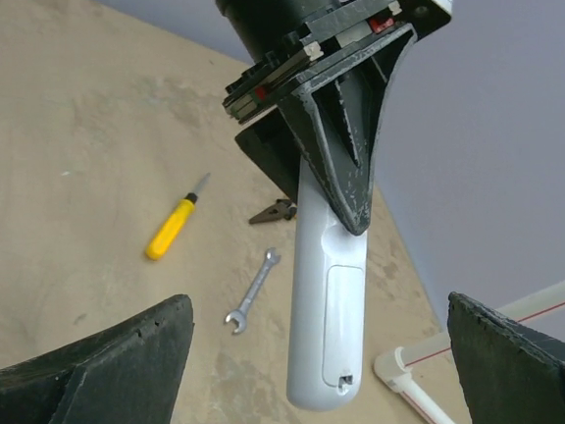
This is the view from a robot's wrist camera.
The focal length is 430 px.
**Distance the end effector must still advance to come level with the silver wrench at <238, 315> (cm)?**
16.5 cm

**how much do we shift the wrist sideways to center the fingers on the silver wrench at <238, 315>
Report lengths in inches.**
left 3.6 in

